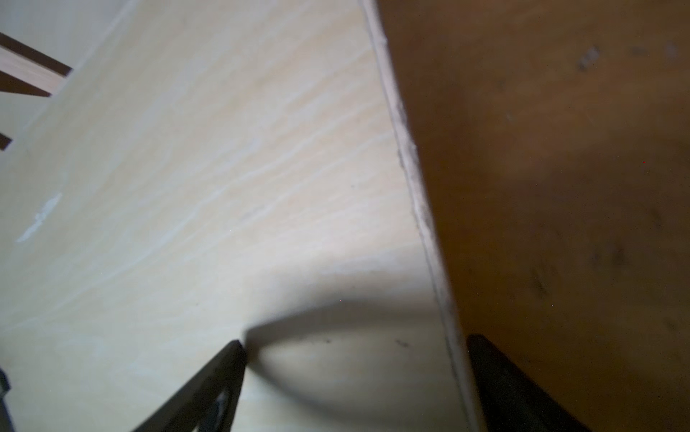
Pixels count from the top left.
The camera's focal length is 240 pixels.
> Camera distance of the point at (x=477, y=318), in centimeters? Leave out the unit.
11.8
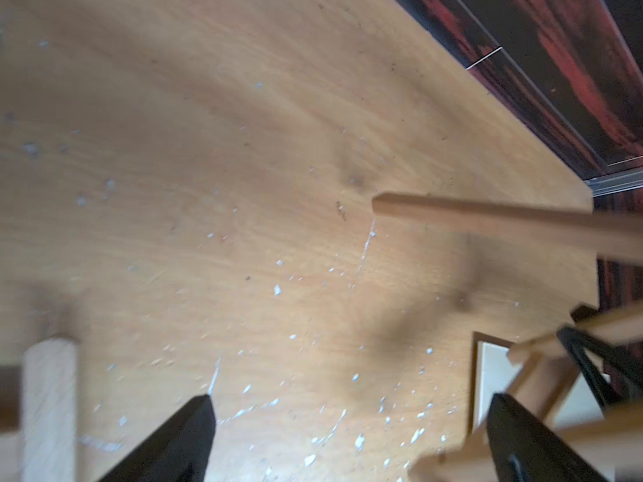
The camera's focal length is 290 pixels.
> Camera distance of the point at (x=210, y=403), in centimeters? Leave out the unit.
10.2
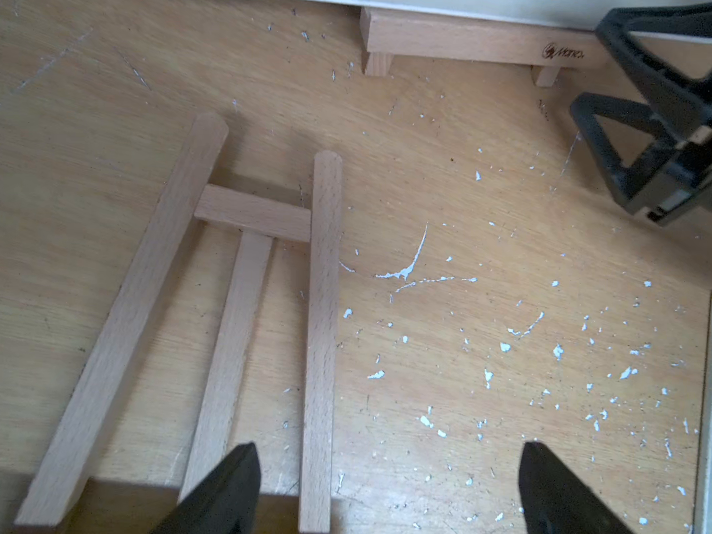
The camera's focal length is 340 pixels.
> Camera distance of the point at (x=58, y=201), in centimeters? Leave out the unit.
21.6
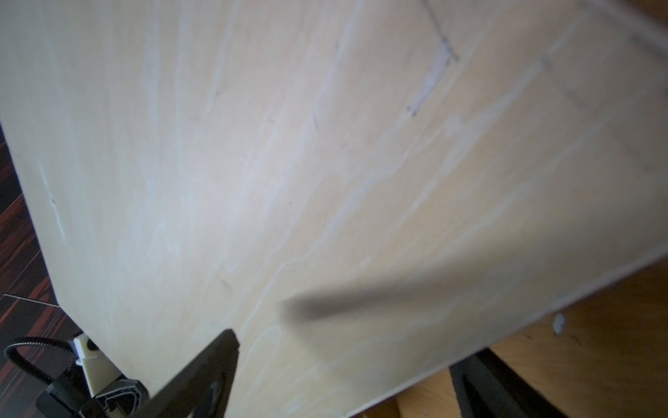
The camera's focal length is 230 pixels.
> Camera distance of the point at (x=457, y=172), in centimeters? Leave out the unit.
6.0
